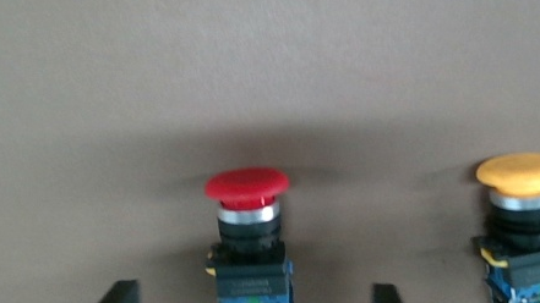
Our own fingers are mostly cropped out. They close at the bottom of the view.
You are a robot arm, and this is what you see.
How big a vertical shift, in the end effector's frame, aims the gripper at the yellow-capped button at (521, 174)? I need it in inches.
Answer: up 1.3
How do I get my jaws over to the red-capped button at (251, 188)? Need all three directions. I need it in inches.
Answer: left 0.2 / up 1.1 / forward 2.1
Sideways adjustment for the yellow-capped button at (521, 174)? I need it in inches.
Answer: right 4.5
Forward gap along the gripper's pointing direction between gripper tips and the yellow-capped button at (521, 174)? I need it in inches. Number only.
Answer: 2.1
